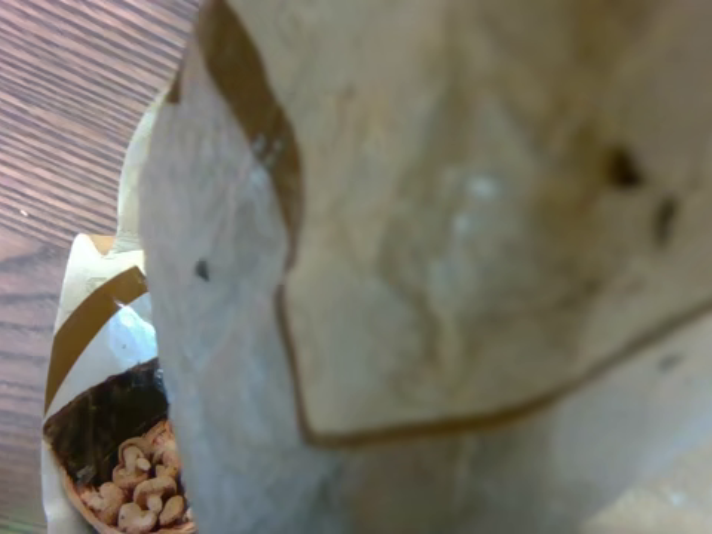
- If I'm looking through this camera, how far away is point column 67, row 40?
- About 141 millimetres.
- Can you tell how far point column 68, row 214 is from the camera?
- About 159 millimetres.
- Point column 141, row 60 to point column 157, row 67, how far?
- About 5 millimetres.
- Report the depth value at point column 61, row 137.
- About 151 millimetres.
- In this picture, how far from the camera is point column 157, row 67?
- About 144 millimetres.
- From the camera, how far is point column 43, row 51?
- About 142 millimetres.
